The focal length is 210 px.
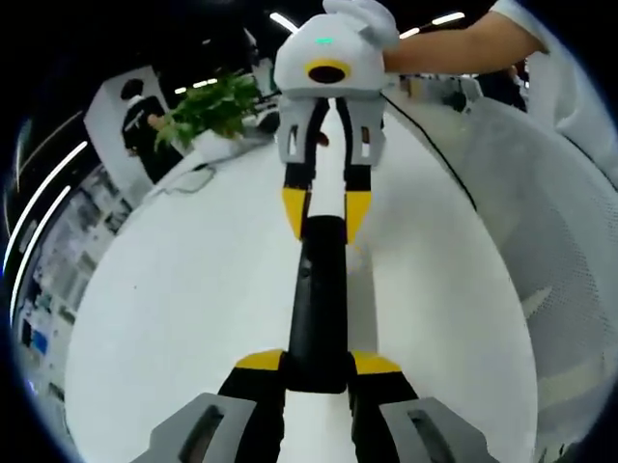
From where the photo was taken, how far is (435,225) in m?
0.223

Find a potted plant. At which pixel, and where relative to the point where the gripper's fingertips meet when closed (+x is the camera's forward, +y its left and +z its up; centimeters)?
[209,100], offset (27.7, 31.3, 47.4)

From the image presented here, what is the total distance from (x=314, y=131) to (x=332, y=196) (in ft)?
0.485

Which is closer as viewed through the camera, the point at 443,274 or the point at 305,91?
the point at 305,91

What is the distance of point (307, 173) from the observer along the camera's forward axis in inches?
6.52

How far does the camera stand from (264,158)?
48.9cm

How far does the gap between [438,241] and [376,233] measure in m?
0.076

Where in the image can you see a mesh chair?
[570,251]

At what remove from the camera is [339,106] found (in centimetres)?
15.2

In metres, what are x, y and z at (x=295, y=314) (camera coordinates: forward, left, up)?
(0.130, 0.016, -0.043)

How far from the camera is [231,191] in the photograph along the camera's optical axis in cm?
40.7

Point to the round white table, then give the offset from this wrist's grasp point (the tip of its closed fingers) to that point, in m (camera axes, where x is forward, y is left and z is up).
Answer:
(174,309), offset (0.106, 0.206, -0.034)

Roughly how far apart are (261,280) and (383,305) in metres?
0.138

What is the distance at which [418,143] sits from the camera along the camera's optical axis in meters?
0.377

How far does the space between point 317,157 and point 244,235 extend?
0.783 ft

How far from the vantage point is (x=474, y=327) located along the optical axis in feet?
0.451

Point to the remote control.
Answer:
(317,298)

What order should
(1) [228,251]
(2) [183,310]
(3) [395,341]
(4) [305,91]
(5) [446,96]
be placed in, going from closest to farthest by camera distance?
(4) [305,91] < (3) [395,341] < (2) [183,310] < (1) [228,251] < (5) [446,96]

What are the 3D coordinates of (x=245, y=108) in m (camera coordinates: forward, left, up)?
(0.499, 0.233, 0.443)

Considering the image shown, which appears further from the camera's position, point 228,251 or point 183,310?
point 228,251

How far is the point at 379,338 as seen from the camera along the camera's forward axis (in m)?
0.160
